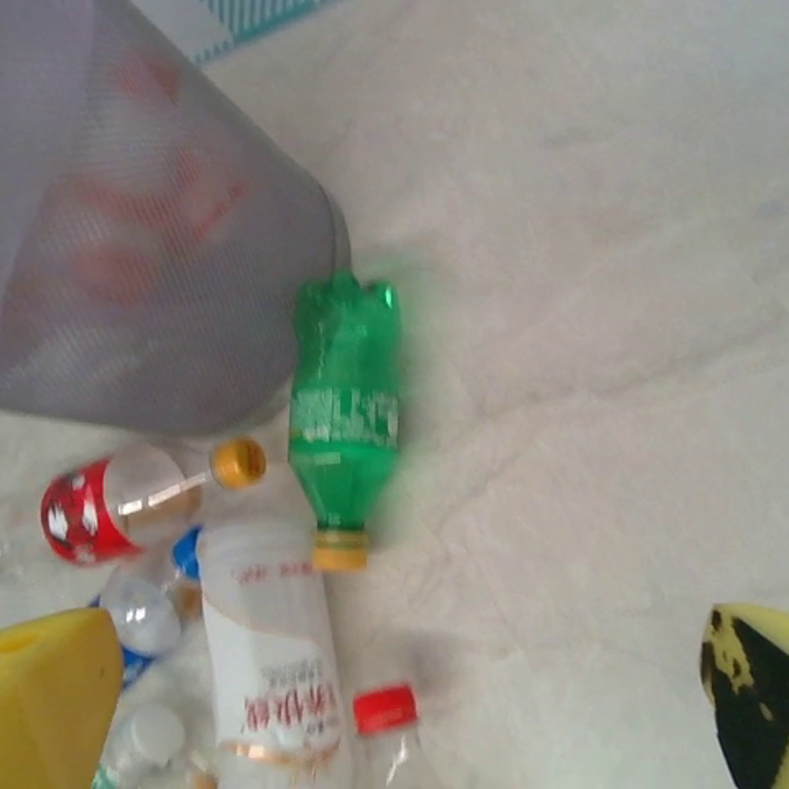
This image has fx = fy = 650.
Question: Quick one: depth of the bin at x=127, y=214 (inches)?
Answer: 11.0 in

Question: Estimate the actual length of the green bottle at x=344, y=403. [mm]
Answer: 157 mm

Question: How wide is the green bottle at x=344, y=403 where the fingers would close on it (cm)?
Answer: 5.9 cm

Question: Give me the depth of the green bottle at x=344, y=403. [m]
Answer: 0.336 m

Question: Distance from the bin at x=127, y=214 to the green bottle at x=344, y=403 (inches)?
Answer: 5.3 in

